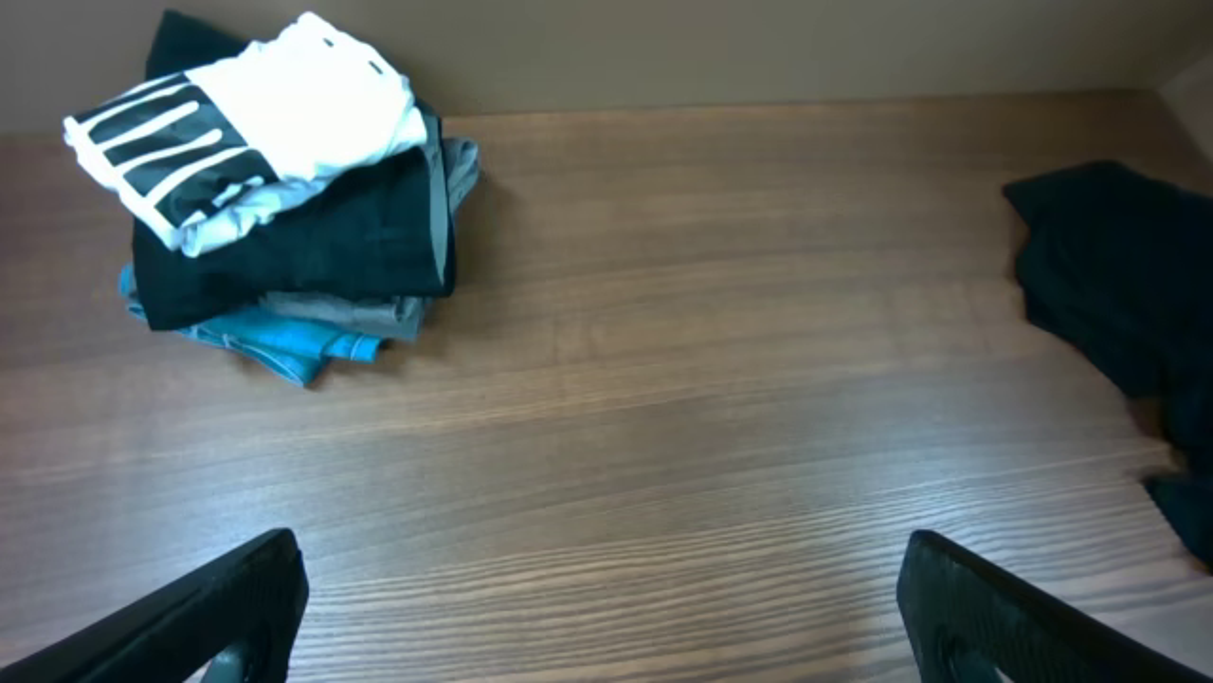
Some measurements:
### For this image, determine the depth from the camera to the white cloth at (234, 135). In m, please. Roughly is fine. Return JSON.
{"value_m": 0.46}

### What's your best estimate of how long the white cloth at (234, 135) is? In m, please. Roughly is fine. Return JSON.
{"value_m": 0.22}

